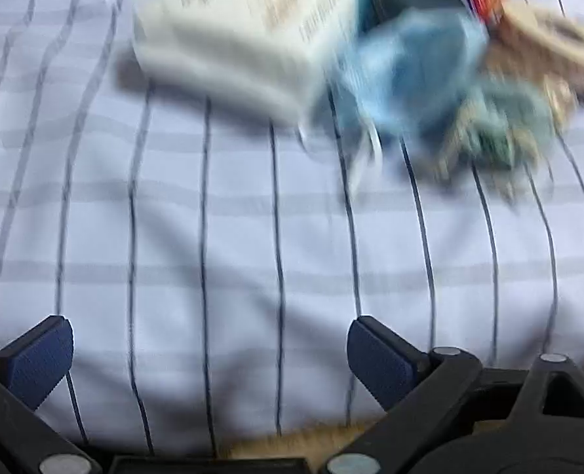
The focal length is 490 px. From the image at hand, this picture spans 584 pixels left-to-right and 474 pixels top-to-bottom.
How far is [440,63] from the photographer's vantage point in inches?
8.67

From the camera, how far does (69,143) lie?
0.746ft

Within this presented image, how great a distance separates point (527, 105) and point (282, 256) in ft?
0.457

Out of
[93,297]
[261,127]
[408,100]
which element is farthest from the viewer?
[261,127]

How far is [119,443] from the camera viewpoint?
0.236 meters

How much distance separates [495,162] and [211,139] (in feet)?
0.500

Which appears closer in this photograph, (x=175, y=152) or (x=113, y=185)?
(x=113, y=185)

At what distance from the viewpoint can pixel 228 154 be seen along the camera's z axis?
24.6 cm

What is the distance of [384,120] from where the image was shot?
0.765 ft

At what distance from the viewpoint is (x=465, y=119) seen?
0.208 meters

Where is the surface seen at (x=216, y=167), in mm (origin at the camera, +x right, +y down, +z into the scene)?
(-37, -35, 241)

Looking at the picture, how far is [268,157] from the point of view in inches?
9.68

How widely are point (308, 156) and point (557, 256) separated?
140 mm

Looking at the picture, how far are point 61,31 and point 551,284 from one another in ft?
1.104

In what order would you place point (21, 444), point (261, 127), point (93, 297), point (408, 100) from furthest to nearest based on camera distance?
point (261, 127), point (408, 100), point (93, 297), point (21, 444)

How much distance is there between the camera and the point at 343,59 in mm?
258

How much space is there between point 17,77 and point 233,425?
0.236m

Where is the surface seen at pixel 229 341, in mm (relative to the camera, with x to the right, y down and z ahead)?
(-27, 47, 214)

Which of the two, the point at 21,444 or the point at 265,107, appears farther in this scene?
the point at 265,107

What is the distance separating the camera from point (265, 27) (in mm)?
221

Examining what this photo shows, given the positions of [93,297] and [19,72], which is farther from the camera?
[19,72]

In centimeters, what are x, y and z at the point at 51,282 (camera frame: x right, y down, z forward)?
(-11.1, 2.2, 20.7)

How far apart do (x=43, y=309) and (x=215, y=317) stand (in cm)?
8.1
